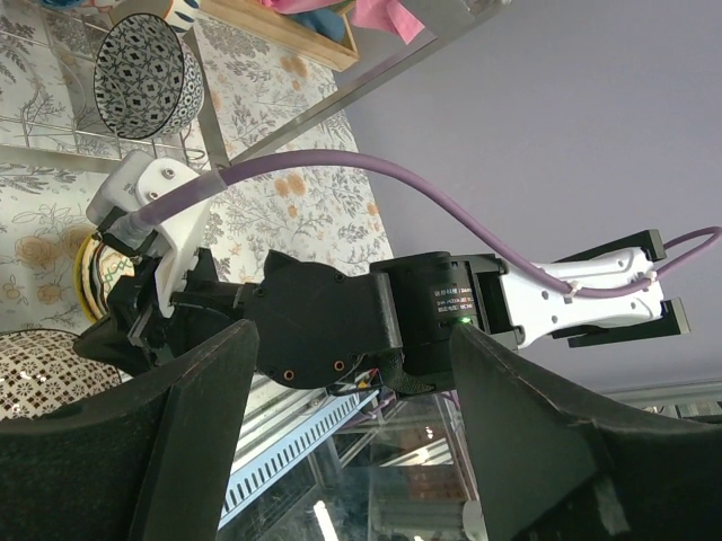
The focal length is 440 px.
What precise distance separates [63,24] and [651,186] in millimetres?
859

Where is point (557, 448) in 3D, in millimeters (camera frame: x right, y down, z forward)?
(32, 28, 71)

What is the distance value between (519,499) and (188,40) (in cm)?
68.3

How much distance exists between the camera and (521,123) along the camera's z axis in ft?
2.67

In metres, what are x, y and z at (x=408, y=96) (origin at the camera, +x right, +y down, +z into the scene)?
(0.094, -0.373, 0.903)

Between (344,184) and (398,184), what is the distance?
0.16m

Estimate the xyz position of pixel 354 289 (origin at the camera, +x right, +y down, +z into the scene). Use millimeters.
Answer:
(-4, 5, 191)

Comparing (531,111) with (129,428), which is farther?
(531,111)

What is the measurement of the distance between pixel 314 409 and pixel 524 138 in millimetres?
614

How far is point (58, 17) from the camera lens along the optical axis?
0.45 m

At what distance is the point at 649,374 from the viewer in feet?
2.61

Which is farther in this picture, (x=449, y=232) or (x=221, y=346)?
(x=449, y=232)

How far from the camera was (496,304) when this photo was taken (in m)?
0.28

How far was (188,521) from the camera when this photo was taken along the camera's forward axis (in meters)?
0.09

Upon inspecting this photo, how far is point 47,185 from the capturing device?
39.9 centimetres

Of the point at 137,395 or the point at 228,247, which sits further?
the point at 228,247

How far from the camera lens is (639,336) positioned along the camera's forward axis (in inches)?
14.94

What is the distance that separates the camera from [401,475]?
2.375ft

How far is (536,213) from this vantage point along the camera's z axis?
0.83 meters

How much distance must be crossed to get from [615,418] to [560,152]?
0.83m

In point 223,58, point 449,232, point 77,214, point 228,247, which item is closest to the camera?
point 77,214

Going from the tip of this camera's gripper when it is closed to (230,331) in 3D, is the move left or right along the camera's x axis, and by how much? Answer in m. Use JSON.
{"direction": "left", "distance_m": 0.036}

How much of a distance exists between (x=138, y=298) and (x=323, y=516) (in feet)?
1.47

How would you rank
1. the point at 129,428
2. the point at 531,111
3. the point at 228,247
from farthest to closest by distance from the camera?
the point at 531,111
the point at 228,247
the point at 129,428

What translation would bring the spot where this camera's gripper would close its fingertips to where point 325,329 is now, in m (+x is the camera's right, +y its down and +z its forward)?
(-0.012, 0.004, 0.039)

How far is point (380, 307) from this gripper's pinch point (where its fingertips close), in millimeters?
42

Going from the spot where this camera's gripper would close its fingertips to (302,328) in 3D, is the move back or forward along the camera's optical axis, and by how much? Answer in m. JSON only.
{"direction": "forward", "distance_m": 0.039}
